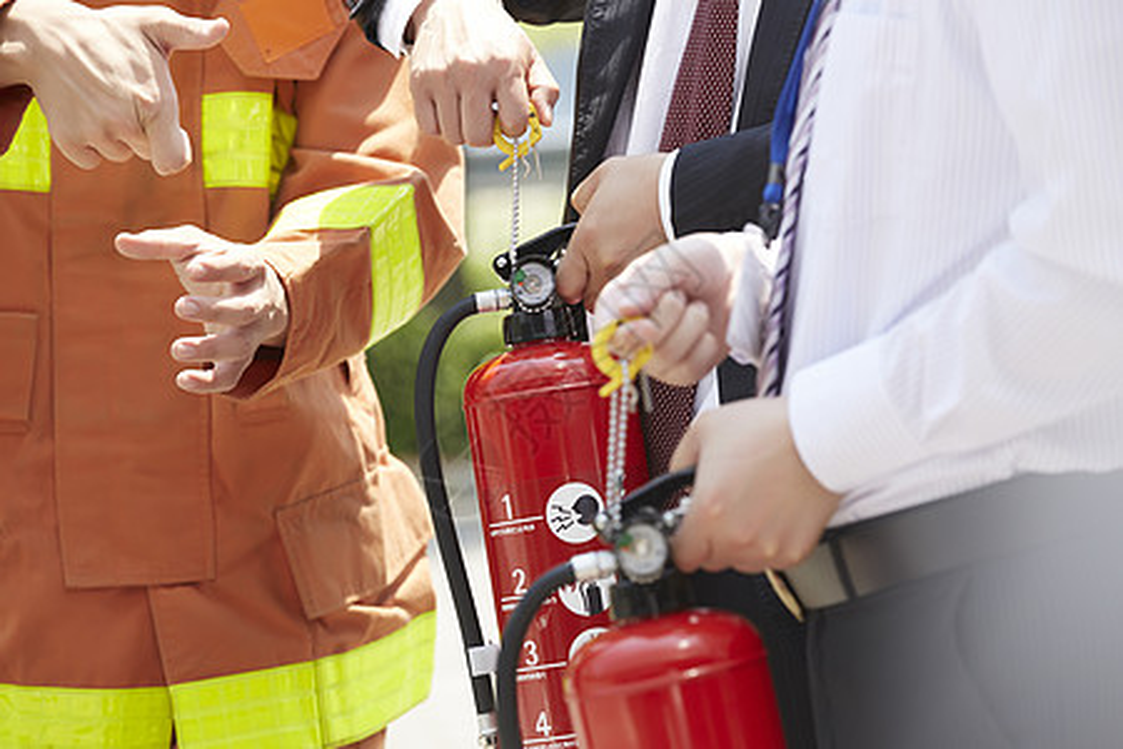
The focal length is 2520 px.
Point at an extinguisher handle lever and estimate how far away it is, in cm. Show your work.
Location: (535, 250)
Opposite edges: (495, 270), (575, 225)
Apparent size = √((575 − 495)² + (270 − 225)²) = 92 px
True size ≈ 6.7 cm
Depth = focal length × true size ÷ apparent size = 2520 × 6.7 ÷ 92 = 183.5 cm
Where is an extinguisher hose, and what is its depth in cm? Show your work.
Location: (440, 495)
Opposite edges: (435, 325), (485, 725)
Apparent size = √((485 − 435)² + (725 − 325)²) = 403 px
True size ≈ 30.3 cm
Depth = focal length × true size ÷ apparent size = 2520 × 30.3 ÷ 403 = 189.5 cm
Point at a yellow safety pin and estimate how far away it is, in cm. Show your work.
Location: (612, 360)
Opposite edges: (612, 320), (620, 388)
Apparent size = √((620 − 612)² + (388 − 320)²) = 68 px
True size ≈ 4.0 cm
Depth = focal length × true size ÷ apparent size = 2520 × 4.0 ÷ 68 = 148.2 cm
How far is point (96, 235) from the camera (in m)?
2.070
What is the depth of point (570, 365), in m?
1.794
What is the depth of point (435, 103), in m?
1.892
